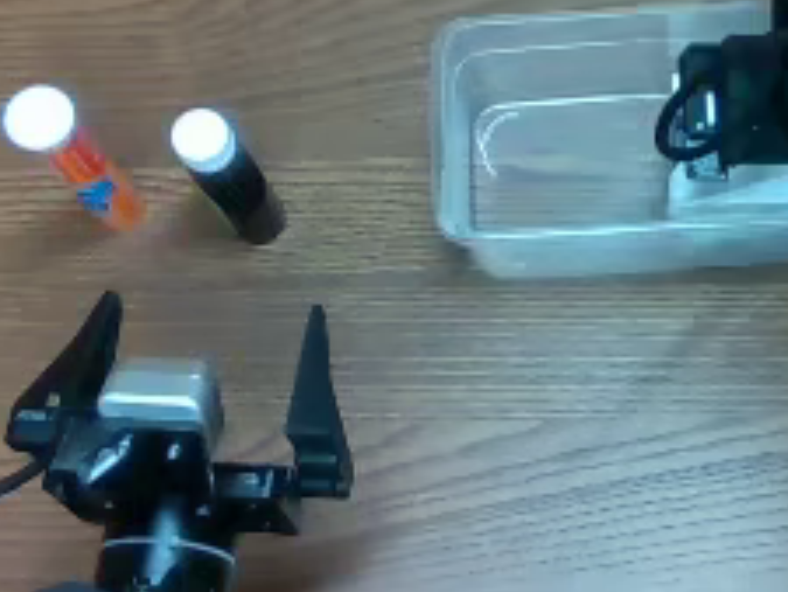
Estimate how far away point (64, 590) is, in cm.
59.9
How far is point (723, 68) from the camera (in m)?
0.779
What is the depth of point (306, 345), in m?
0.733
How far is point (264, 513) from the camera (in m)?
0.705
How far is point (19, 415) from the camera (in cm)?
69.5
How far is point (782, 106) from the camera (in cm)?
76.6
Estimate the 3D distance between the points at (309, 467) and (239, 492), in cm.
3.6
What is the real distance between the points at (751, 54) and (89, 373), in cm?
35.0
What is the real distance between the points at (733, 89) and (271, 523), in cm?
29.6
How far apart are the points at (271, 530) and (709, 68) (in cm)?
30.5
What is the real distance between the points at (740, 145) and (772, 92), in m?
0.031
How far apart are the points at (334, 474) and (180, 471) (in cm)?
6.8
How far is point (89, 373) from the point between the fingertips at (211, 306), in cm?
6.4
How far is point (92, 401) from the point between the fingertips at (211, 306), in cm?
7.0
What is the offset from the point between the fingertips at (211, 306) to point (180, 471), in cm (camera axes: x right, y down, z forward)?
-0.2, 7.0, -4.4
